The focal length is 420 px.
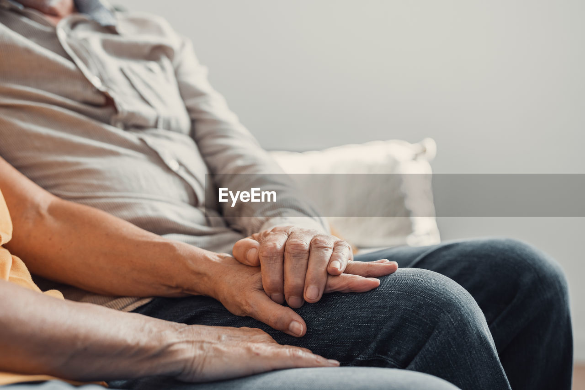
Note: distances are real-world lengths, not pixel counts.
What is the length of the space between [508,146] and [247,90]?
3.39ft

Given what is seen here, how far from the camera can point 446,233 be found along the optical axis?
67.2 inches

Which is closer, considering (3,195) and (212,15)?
(3,195)

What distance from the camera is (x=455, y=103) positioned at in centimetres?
160

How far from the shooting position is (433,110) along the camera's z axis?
1.61 meters

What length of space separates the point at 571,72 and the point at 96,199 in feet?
5.45

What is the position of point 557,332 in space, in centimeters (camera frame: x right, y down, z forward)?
(43, 22, 67)

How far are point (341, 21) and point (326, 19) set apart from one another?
0.06m

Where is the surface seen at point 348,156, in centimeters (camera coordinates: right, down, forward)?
(18, -12, 134)

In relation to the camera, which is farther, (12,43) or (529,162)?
(529,162)

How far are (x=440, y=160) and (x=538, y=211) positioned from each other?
1.46 feet

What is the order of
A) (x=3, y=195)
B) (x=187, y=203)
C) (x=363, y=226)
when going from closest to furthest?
(x=3, y=195)
(x=187, y=203)
(x=363, y=226)

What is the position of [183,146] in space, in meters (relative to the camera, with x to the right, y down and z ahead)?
(-0.24, -0.11, 0.92)

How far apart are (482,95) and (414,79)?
26 centimetres

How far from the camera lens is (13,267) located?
569 mm

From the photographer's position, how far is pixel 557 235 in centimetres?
166

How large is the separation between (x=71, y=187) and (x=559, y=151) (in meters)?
1.65

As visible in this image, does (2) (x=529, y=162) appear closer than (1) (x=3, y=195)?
No

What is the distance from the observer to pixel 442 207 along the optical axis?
168cm

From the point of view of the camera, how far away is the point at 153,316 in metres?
0.66

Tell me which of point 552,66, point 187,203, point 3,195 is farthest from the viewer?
point 552,66

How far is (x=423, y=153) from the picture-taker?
4.46 ft

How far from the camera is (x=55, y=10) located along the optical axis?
93 cm
